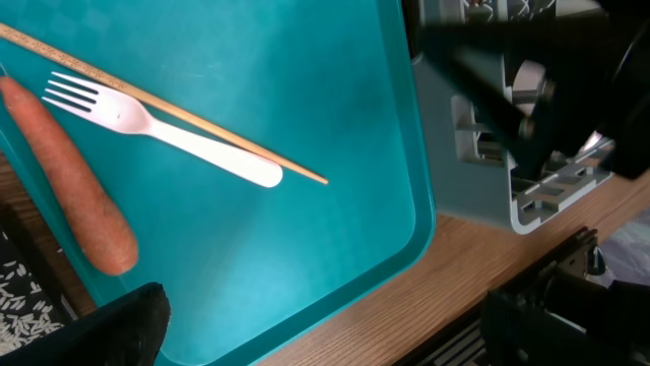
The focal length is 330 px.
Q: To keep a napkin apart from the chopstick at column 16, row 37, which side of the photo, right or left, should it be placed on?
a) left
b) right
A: b) right
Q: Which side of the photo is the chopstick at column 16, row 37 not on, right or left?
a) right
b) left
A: a) right
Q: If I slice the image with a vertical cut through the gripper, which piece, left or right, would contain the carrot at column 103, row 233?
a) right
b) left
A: b) left
